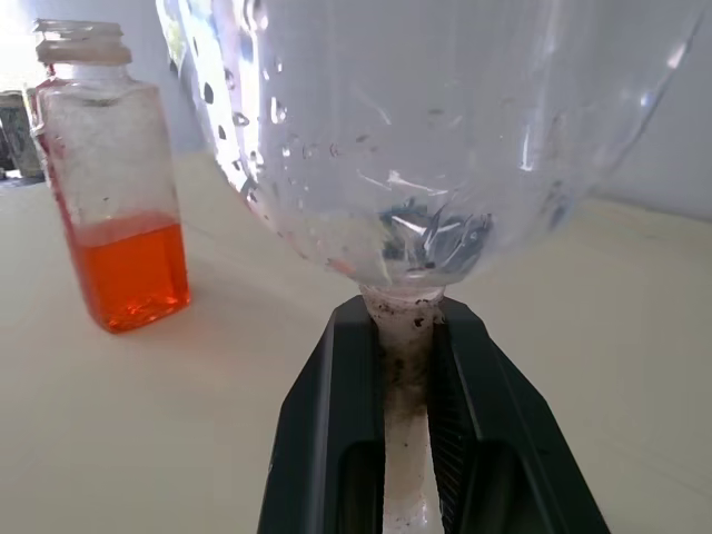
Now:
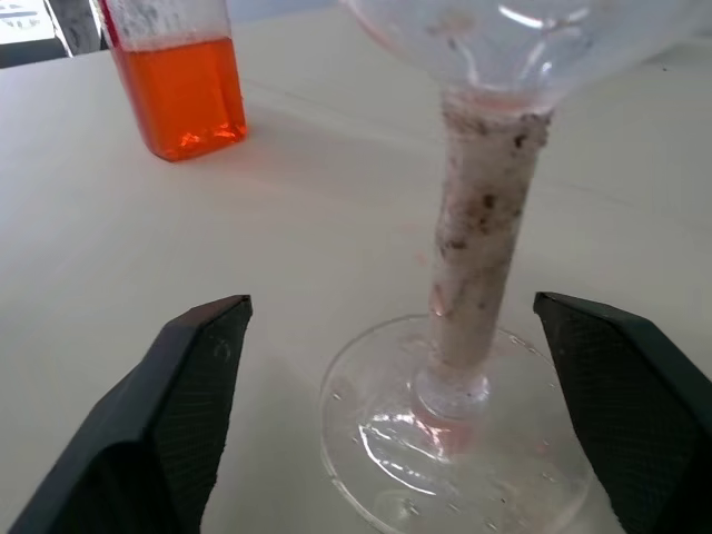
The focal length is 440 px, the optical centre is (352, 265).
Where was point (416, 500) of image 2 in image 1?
out of view
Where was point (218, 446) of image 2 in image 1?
on the gripper
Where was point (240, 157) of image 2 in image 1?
[181, 328]
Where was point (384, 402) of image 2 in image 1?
out of view
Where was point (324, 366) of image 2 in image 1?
out of view
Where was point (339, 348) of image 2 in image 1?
out of view
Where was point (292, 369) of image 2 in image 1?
out of view
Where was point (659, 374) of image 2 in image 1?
on the gripper
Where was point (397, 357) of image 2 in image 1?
out of view
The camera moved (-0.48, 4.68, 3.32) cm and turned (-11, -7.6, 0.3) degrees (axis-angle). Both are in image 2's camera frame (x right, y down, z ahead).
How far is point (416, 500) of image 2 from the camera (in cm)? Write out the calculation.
In image 1: out of view, so can't triangulate
Depth ≈ 9.3 cm
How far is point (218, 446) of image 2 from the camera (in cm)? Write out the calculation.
In image 1: it moves with the camera, so can't triangulate
Depth ≈ 7.5 cm
